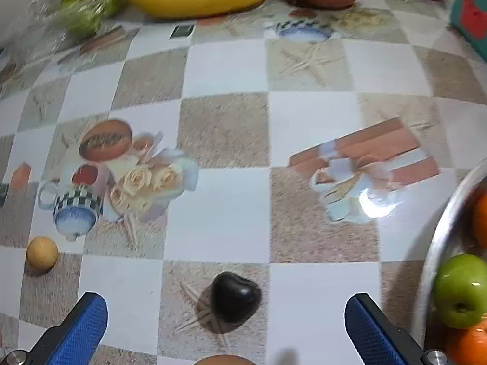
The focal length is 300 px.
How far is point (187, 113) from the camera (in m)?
0.21
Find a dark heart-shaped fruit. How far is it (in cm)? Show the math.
Position in the image: (234, 297)
Endpoints: (211, 289), (257, 309)
Apparent size = sqrt((257 - 211)^2 + (309 - 289)^2) = 50 px
Actual size: about 2.6 cm
Depth = focal length * actual size / apparent size = 300 * 2.6 / 50 = 15.6 cm
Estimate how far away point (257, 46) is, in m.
0.22
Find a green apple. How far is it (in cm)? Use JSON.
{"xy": [465, 286], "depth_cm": 9.6}
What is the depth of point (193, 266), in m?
0.18
